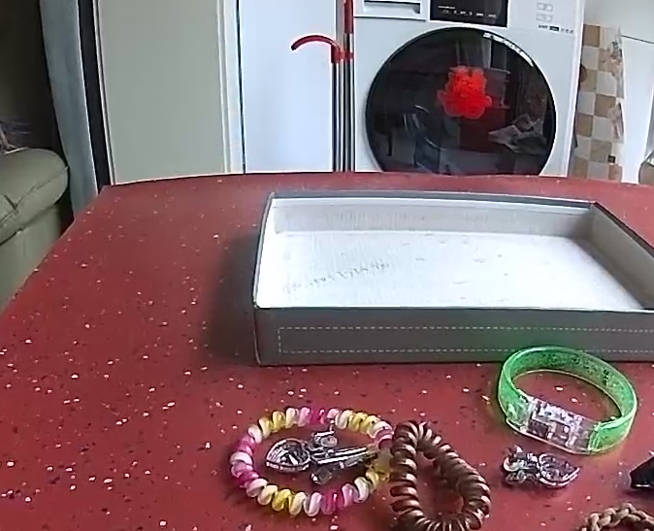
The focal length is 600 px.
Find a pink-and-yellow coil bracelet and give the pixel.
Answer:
(308,474)

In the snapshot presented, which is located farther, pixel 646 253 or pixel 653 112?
pixel 653 112

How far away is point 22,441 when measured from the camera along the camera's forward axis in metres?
0.266

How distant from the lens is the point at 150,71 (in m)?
1.160

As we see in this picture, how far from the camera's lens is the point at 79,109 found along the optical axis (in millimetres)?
1191

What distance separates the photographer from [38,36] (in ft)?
4.546

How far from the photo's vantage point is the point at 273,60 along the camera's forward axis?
4.788 ft

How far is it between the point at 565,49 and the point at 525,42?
0.367 feet

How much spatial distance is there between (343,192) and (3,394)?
0.307 meters

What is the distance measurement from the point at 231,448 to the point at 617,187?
0.631m

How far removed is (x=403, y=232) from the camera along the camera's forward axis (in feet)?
1.646

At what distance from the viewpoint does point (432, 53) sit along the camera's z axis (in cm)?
141.3

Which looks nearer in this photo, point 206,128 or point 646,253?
point 646,253

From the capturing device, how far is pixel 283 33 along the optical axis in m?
1.430

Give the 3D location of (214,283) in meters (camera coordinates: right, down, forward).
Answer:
(-0.079, 0.012, 0.421)

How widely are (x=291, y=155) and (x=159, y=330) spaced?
4.101 ft

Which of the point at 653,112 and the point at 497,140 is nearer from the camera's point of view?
the point at 497,140

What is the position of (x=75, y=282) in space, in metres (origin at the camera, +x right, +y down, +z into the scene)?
(-0.194, 0.007, 0.438)

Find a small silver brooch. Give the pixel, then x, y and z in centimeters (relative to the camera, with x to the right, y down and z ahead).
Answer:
(540,469), at (9.4, 8.4, 23.6)

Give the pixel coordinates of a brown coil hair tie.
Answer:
(436,498)
